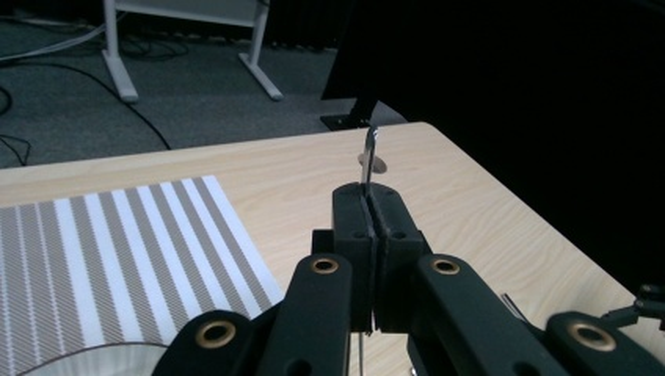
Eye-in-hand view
Operator: farther from camera: the placemat at pixel (101,253) than pixel (173,356)?
[A] Yes
[B] No
Robot: A
Operator: Report the point-to-point distance between pixel (192,312) and the placemat at pixel (101,253).
[A] 2 centimetres
[B] 10 centimetres
[C] 5 centimetres
Robot: B
Operator: depth of pixel (33,245)
[A] 28 centimetres
[B] 20 centimetres
Robot: A
Operator: Range to pixel (610,284)?
[A] 51 centimetres
[B] 110 centimetres
Robot: A
Operator: Out of pixel (273,152) and pixel (414,249), which is closer in?
[A] pixel (273,152)
[B] pixel (414,249)
Robot: B
Operator: How far is it from pixel (273,152) over to pixel (610,284)?
[A] 54 centimetres
[B] 261 centimetres
[C] 25 centimetres
[D] 119 centimetres
Robot: A
Operator: What's the distance between pixel (414,249) and pixel (33,245)?
[A] 7 centimetres
[B] 15 centimetres
[C] 33 centimetres
[D] 72 centimetres
Robot: C
Operator: From this vantage point, how far off is pixel (82,69)?
[A] 284 centimetres
[B] 946 centimetres
[C] 518 centimetres
[D] 156 centimetres
Robot: D
